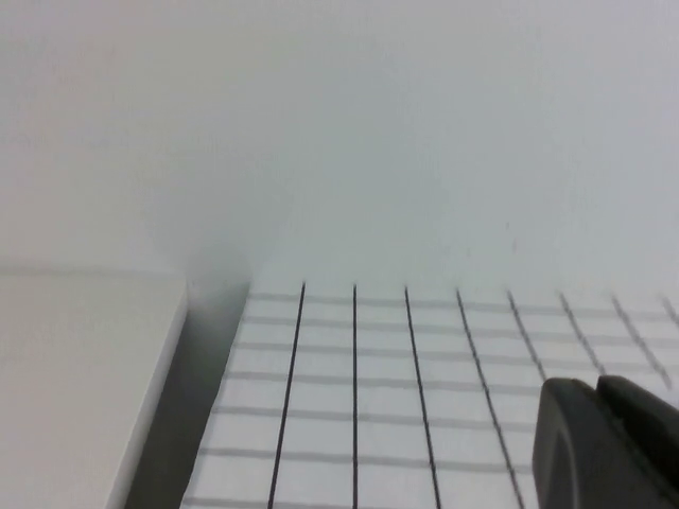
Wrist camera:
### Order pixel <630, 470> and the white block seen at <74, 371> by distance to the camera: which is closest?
pixel <630, 470>

